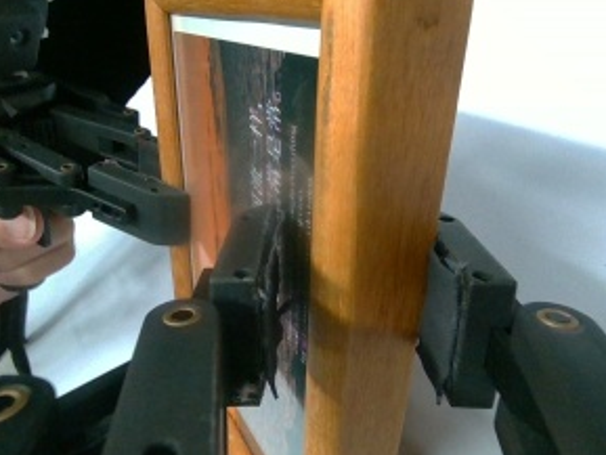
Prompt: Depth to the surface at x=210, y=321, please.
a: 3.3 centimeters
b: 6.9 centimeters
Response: b

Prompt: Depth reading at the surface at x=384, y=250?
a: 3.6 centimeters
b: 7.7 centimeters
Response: b

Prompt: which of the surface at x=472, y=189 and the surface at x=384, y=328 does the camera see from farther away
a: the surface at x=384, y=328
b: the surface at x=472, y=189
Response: b

